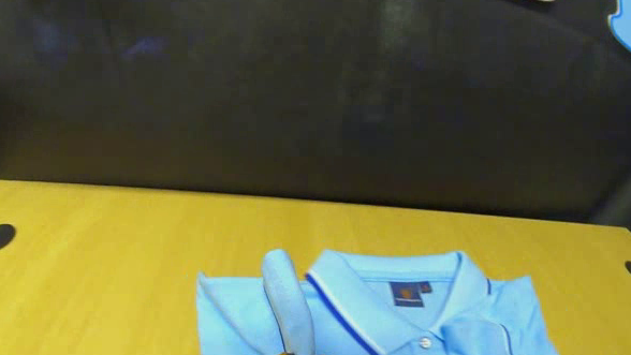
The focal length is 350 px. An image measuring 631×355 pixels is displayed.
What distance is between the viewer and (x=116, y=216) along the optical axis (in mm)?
294

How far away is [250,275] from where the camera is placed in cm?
24.6

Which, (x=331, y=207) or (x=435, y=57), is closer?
(x=435, y=57)

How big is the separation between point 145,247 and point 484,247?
33.1cm

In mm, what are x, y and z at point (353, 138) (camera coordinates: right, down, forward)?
(38, -44, 337)

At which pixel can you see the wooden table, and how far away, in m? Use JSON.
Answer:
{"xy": [49, 335], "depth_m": 0.152}

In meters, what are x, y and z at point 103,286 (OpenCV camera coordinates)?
(-0.157, 0.086, 0.206)

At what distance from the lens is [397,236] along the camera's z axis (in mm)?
326

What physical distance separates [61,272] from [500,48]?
0.464 metres

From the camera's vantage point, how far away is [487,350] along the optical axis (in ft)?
0.589

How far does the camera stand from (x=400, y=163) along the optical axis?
0.356m

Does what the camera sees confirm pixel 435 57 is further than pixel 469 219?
No

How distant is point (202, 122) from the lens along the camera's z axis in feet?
1.029

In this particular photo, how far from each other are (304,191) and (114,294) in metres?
0.223

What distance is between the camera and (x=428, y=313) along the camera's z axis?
0.223 m

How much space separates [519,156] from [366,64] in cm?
22.2

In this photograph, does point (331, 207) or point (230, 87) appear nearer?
point (230, 87)

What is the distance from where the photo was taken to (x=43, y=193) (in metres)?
0.310
